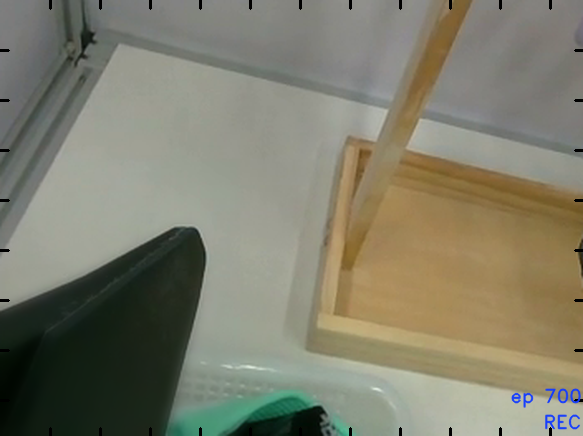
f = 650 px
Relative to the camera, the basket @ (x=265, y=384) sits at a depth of 49.9 cm.
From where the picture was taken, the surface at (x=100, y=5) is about 81.6 cm away.
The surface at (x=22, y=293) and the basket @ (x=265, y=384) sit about 25.3 cm from each other.
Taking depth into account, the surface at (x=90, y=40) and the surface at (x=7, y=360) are 82.8 cm apart.
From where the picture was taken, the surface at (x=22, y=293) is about 61.5 cm away.
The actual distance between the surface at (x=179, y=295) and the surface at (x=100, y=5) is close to 76.0 cm.
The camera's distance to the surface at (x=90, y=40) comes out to 84.4 cm.
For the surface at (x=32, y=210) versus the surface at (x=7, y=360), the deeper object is the surface at (x=32, y=210).
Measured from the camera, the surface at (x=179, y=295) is 14.1 cm away.
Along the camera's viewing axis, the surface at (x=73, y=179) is 69.1 cm out.
